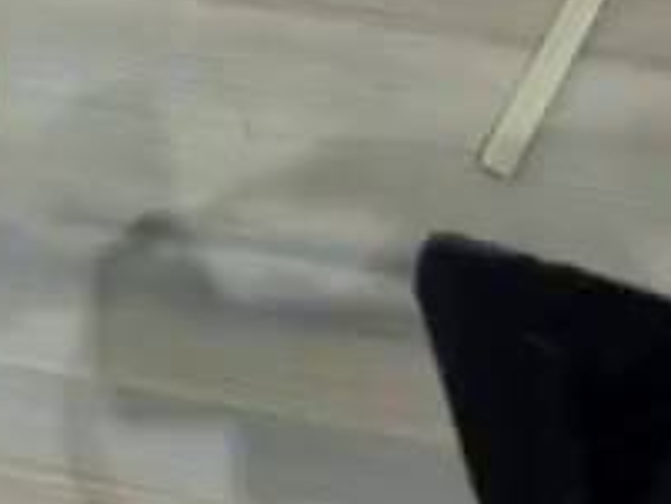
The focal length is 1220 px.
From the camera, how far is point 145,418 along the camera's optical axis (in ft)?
1.464

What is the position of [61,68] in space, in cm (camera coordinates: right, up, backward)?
(-10.0, 6.7, -43.6)

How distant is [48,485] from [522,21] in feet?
0.790

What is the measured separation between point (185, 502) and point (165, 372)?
0.048 metres

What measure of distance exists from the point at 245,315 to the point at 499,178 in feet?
0.339

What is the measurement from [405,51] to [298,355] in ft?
0.382

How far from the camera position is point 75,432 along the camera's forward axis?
17.49 inches

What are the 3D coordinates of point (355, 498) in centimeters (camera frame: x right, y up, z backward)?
(0.6, -8.9, -45.5)

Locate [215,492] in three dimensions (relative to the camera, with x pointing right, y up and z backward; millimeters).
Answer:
(-45, -88, -450)

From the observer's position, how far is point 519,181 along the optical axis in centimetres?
45.4

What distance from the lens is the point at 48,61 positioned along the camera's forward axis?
43.6 cm

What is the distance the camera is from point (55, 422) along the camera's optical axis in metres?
0.443

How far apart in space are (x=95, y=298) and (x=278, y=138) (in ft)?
0.292

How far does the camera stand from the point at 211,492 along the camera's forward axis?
1.476 feet

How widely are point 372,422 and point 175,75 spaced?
0.475 ft

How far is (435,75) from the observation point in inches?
17.67

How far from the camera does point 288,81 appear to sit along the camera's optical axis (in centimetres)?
44.4

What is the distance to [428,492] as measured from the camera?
1.499ft
